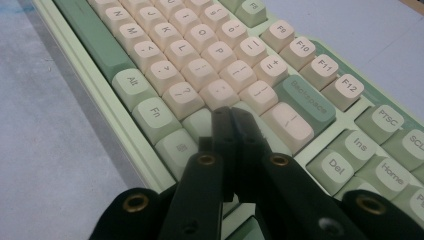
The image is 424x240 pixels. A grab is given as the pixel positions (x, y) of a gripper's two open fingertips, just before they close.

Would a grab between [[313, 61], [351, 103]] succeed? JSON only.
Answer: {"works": false, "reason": "finger_hits_object"}

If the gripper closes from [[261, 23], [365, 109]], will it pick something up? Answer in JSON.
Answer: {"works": false, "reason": "blocked"}

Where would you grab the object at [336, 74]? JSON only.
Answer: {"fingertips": [[300, 101], [351, 60]]}

